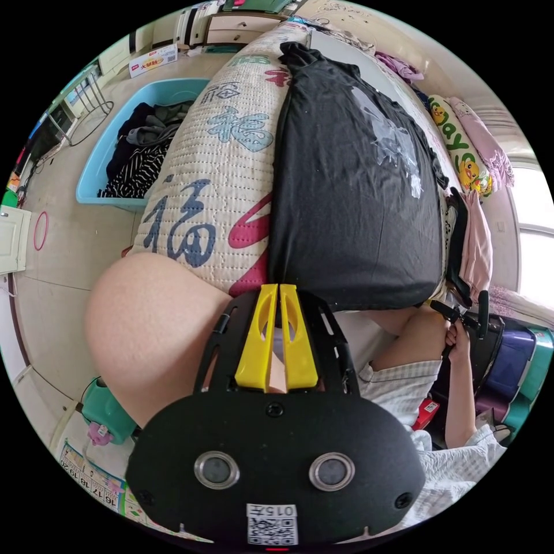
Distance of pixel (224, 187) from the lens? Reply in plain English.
Pixel (224, 187) has a depth from the camera of 14.6cm.
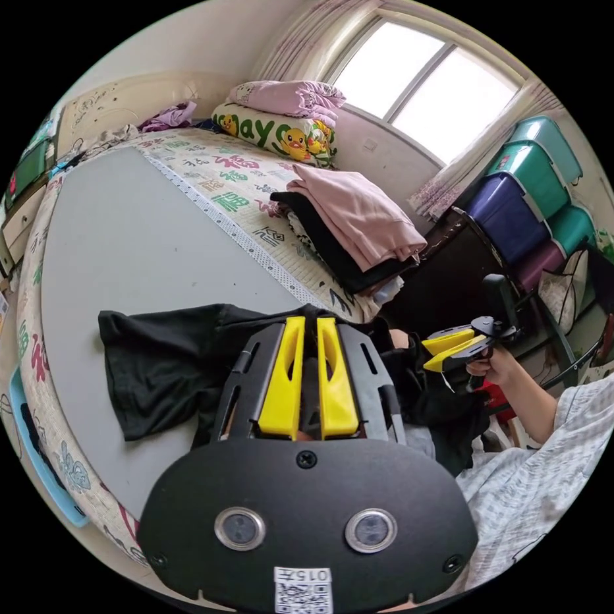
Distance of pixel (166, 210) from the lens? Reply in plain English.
Pixel (166, 210) has a depth from the camera of 33.7cm.
